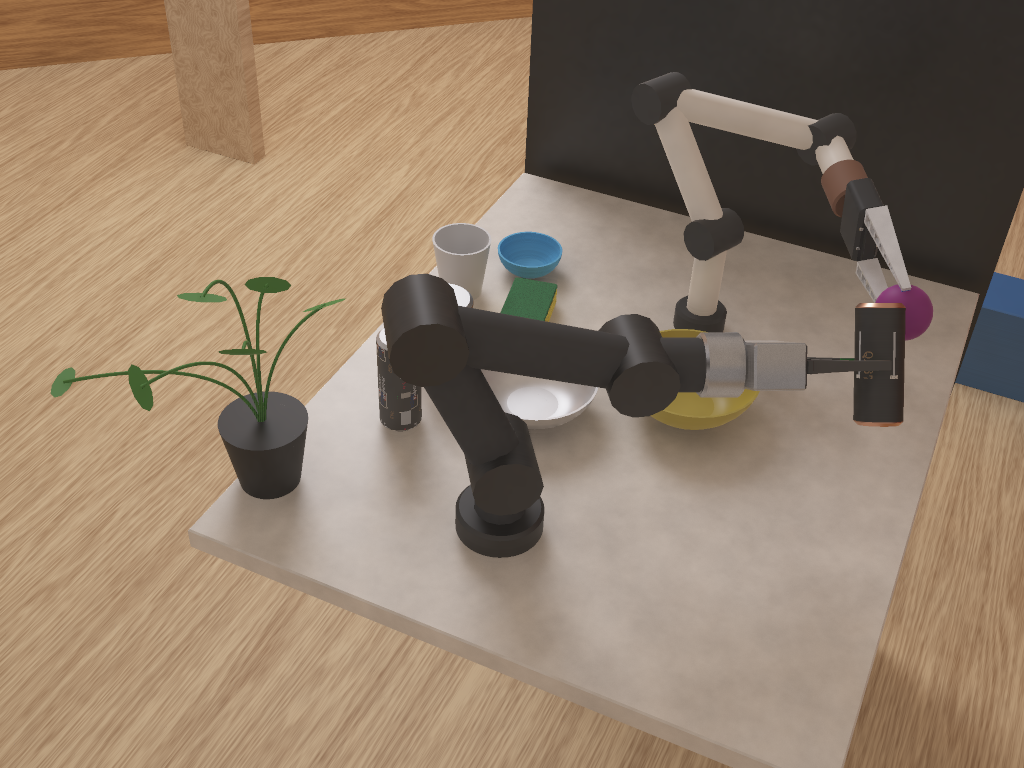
the cup seen at (462, 265)/the can seen at (879, 346) farther from lens: the cup
the sponge seen at (531, 299) camera depth: 168 centimeters
distant one of the point at (264, 462), the point at (495, 391): the point at (495, 391)
depth at the bowl seen at (529, 254): 181 centimeters
viewer distance to the point at (250, 485): 139 centimeters
